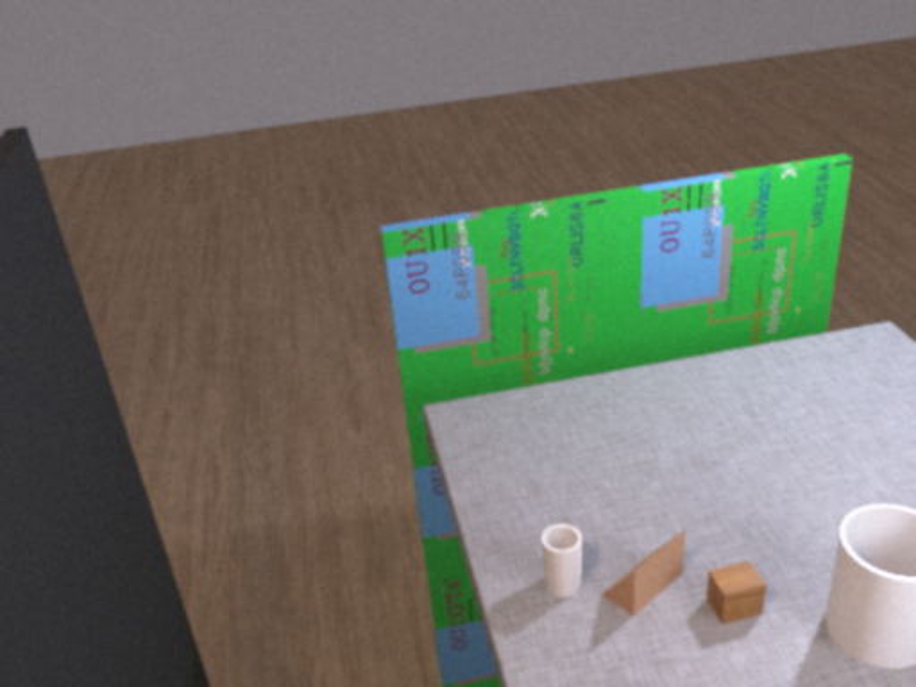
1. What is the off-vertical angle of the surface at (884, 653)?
Roughly 0°.
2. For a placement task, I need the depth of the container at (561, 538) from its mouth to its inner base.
Roughly 53 millimeters.
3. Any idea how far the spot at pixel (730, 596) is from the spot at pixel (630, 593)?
Roughly 88 millimeters.
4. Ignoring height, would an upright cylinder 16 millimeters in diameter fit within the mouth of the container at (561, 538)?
Yep.
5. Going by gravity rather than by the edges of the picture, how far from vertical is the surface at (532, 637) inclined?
Roughly 90°.
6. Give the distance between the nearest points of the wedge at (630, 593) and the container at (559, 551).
Roughly 22 millimeters.
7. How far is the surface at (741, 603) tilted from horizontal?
Roughly 90°.
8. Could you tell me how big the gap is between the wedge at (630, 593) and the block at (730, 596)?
Roughly 35 millimeters.
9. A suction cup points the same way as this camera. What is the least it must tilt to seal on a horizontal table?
Roughly 58°.
